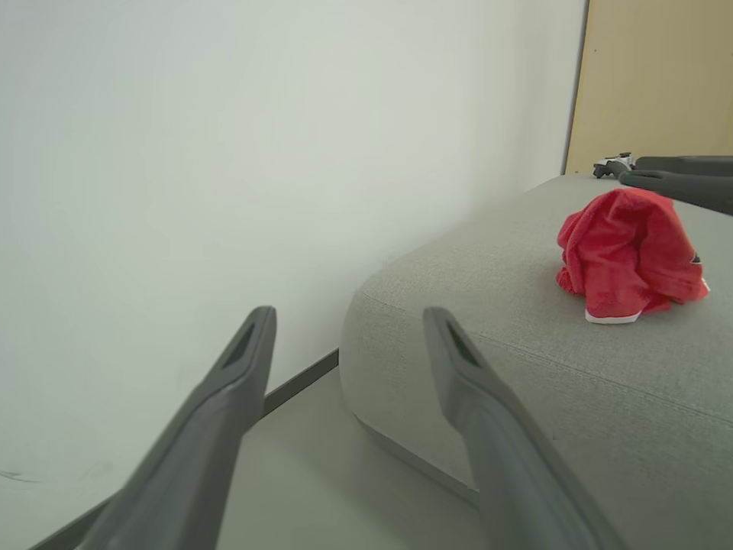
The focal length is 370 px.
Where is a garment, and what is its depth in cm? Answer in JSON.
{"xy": [634, 270], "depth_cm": 38.2}
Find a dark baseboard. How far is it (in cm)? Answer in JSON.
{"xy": [308, 376], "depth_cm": 92.0}
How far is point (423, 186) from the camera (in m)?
1.071
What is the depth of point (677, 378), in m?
0.348
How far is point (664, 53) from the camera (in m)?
1.630
